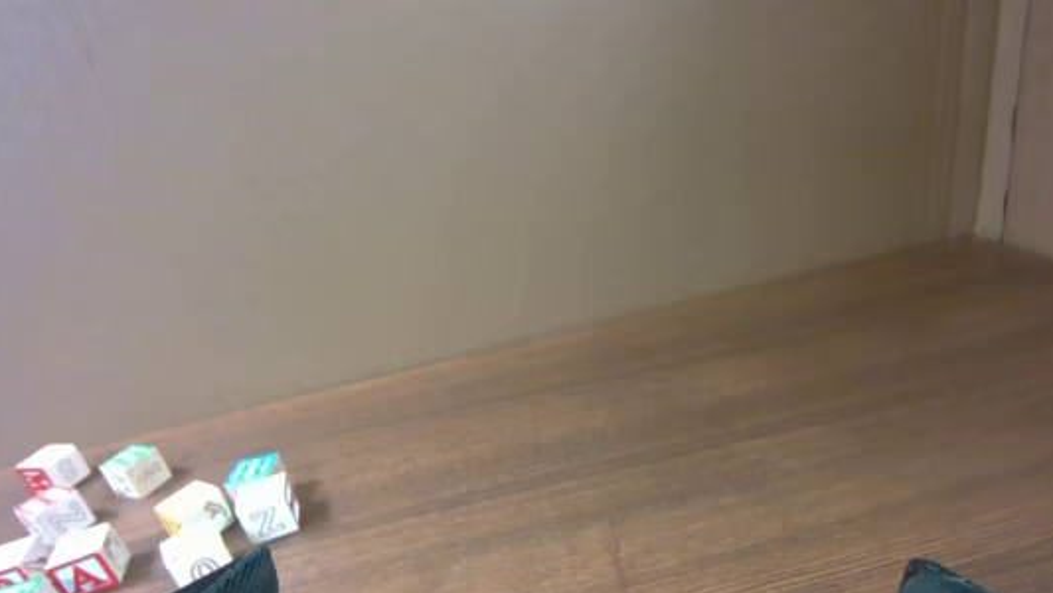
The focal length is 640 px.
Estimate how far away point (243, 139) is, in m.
0.52
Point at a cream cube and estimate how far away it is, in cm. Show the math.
Pixel: (133, 471)
Edge pixels: (122, 451), (149, 492)
Size in the image = √((149 − 122)² + (492 − 451)²) = 49 px
Real size ≈ 3.8 cm
Depth = focal length × real size ÷ size in the image = 640 × 3.8 ÷ 49 = 49.6 cm
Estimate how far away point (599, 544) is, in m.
0.36
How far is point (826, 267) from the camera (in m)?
0.68
